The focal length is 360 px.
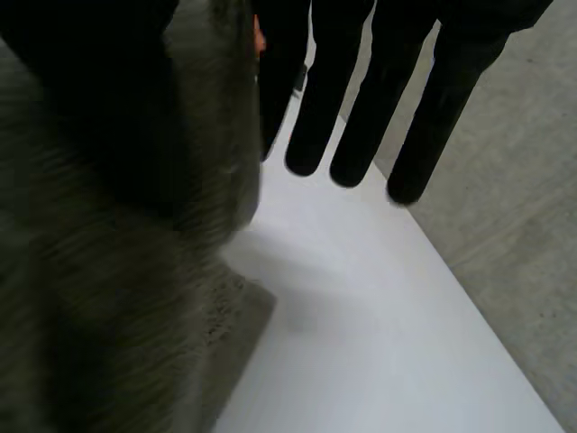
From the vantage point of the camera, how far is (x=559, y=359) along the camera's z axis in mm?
393

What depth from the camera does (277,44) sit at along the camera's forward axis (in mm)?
124

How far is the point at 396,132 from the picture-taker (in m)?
0.647

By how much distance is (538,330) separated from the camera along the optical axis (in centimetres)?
41.0

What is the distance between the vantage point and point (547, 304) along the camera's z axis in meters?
0.404

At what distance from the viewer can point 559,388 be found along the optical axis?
38.9 centimetres

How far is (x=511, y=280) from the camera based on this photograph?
436mm

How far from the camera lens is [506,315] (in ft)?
1.433

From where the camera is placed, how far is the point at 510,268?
0.439 metres
